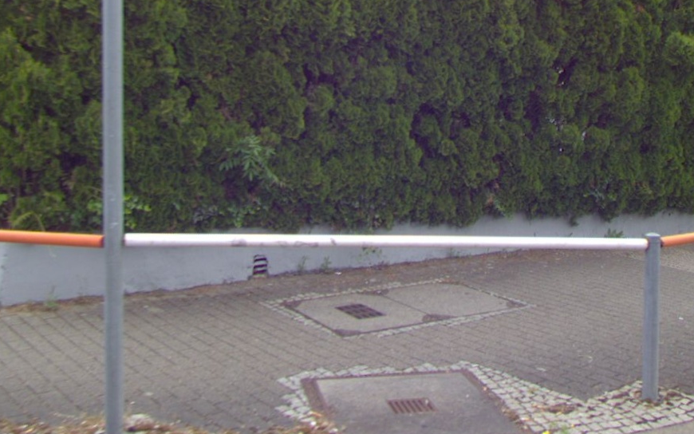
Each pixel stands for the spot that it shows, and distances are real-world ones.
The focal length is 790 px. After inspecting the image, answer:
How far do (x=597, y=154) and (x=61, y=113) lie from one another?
500 cm

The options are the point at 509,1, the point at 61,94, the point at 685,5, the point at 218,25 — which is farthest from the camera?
the point at 685,5

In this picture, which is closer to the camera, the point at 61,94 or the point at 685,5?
the point at 61,94

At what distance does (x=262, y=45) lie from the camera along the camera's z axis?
5.81 m

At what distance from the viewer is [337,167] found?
6.29m

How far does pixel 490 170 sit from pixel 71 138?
3.60 meters

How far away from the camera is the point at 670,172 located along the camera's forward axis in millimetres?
8293

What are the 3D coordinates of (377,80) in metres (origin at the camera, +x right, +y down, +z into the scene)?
(0.25, -1.05, 6.28)

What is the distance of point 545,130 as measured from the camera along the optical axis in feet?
24.2

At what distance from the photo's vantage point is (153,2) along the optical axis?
521 cm

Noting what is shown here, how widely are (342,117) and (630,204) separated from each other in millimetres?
3722

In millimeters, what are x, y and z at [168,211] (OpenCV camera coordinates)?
(-1252, -48, 5660)

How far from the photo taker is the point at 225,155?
5791 millimetres

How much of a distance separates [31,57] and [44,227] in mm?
1087

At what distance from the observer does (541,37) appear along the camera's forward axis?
7.00 m

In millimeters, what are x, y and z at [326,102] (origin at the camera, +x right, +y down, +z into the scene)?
(-158, -855, 6108)

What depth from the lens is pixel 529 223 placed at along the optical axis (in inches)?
303

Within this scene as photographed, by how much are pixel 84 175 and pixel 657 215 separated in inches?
240

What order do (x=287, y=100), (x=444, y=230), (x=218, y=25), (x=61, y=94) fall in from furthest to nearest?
(x=444, y=230) > (x=287, y=100) > (x=218, y=25) > (x=61, y=94)

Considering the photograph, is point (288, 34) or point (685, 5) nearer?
point (288, 34)

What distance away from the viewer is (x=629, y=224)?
8391 mm

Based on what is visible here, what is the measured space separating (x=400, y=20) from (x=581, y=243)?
10.3 ft
